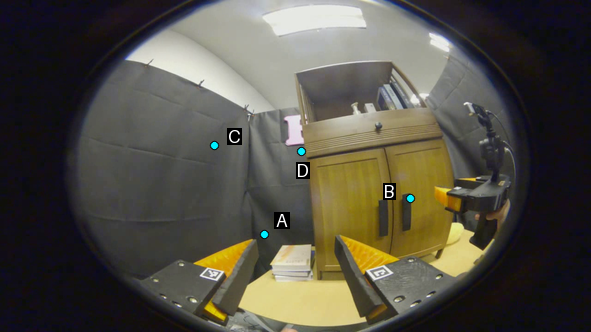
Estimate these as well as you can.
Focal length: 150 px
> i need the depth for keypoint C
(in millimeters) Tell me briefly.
Keypoint C sits about 1079 mm away.
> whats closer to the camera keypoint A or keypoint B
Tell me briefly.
Keypoint B sits closer.
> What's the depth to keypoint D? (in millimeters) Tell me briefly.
Close to 1183 mm.
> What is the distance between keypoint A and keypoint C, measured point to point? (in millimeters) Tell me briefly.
Approximately 947 mm.
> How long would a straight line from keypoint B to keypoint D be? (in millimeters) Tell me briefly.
I get 935 mm.
